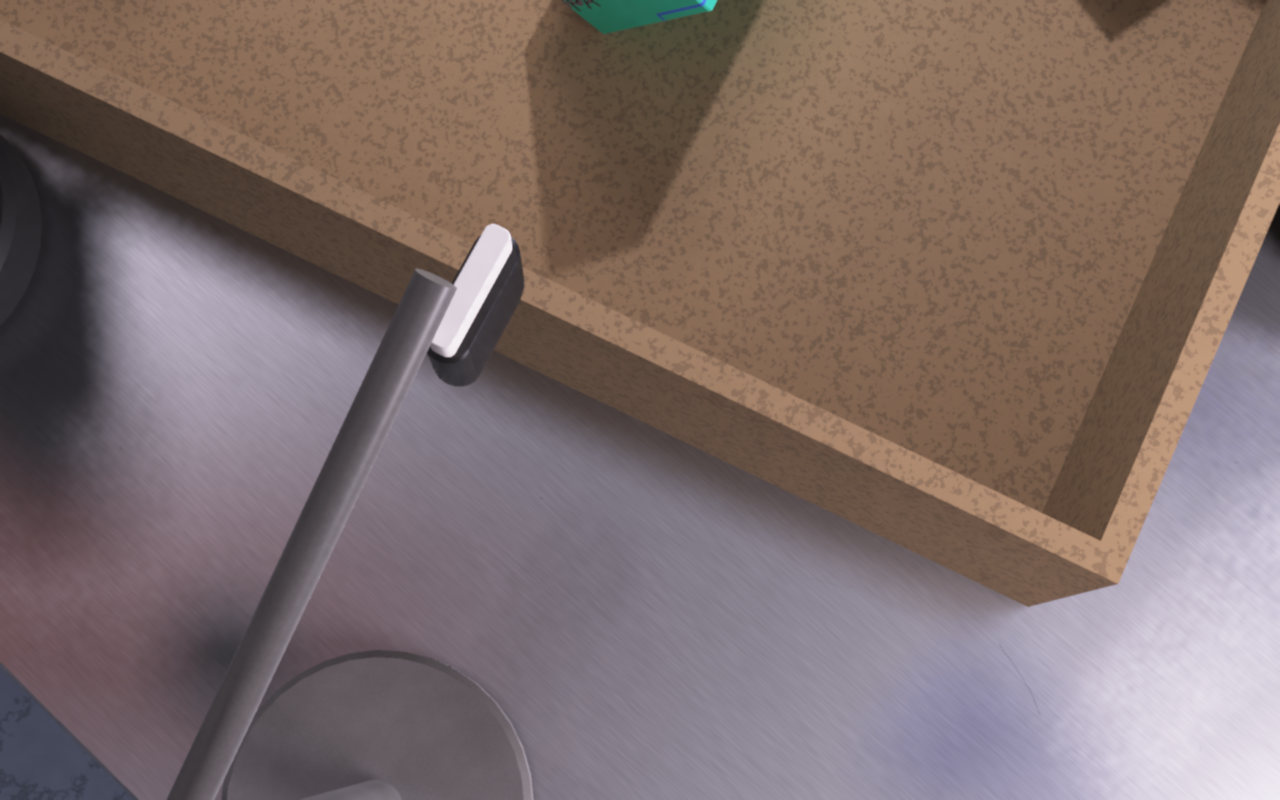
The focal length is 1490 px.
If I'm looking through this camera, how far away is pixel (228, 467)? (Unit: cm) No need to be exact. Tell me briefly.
It's roughly 64 centimeters from the lens.
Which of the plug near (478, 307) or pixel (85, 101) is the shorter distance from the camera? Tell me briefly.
The plug near (478, 307), it seems.
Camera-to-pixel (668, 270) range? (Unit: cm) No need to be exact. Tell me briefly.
Approximately 65 centimeters.
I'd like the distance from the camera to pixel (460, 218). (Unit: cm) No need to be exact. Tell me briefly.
The depth is 65 centimeters.
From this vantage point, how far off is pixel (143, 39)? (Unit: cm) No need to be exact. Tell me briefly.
It's roughly 67 centimeters from the lens.
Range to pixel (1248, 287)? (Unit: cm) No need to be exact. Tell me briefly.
Looks like 65 centimeters.
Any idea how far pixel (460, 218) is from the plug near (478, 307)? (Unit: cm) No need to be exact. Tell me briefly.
It comes to 35 centimeters.
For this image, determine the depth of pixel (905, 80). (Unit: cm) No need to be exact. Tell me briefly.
Approximately 67 centimeters.
